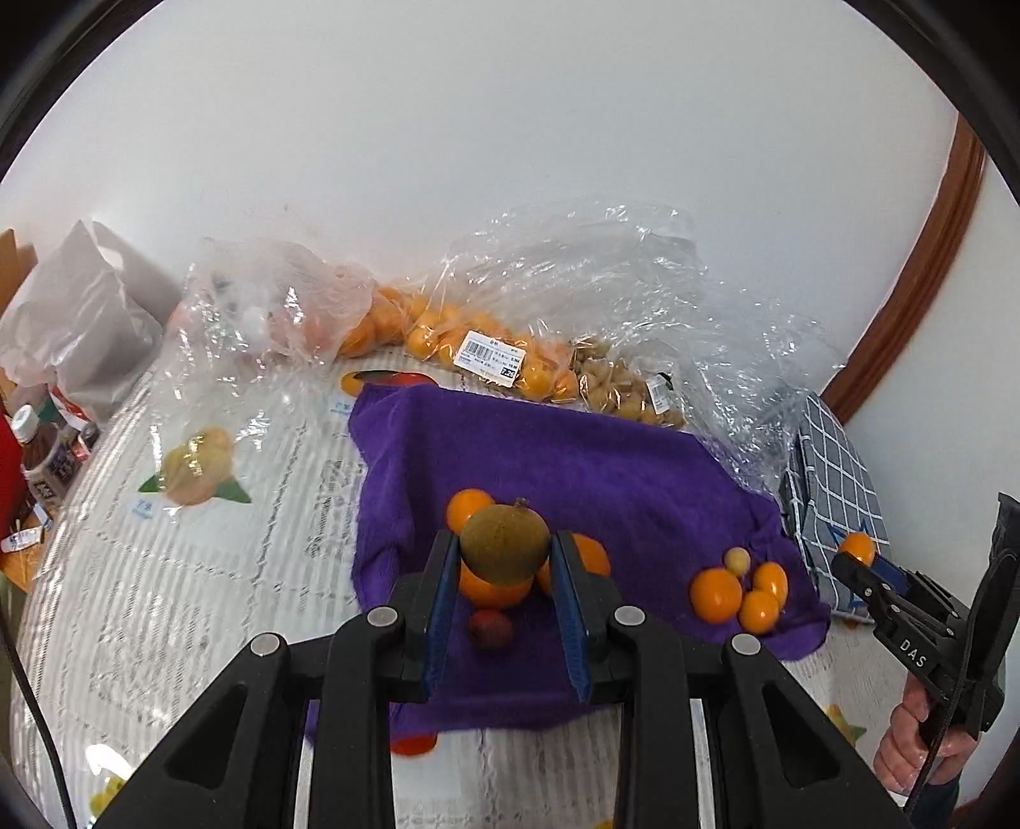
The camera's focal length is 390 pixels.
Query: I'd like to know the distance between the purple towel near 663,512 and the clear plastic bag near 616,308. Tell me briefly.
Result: About 8.3 in, straight-line.
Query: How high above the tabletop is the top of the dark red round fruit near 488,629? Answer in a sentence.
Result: Its top is 0.9 in up.
